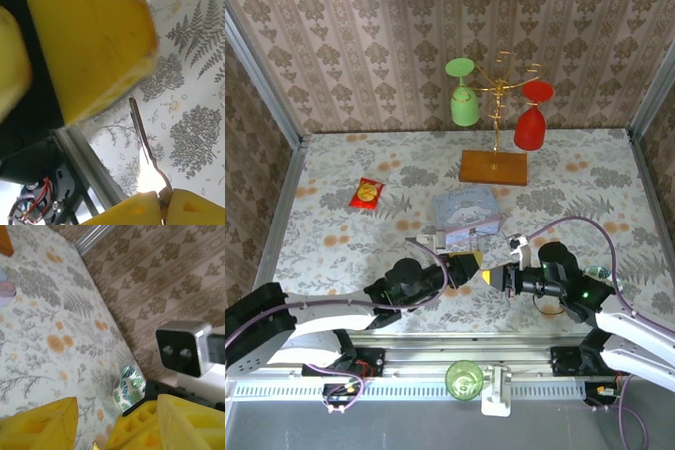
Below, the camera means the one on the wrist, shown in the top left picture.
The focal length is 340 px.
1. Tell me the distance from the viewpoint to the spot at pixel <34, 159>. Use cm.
44.5cm, roughly.
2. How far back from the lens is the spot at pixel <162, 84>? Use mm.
343mm, roughly.
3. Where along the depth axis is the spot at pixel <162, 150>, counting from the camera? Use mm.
314mm.
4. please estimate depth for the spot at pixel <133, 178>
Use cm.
It's roughly 33.6cm from the lens.
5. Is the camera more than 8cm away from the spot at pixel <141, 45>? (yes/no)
Yes.
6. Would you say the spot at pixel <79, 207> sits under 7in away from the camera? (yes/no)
No.
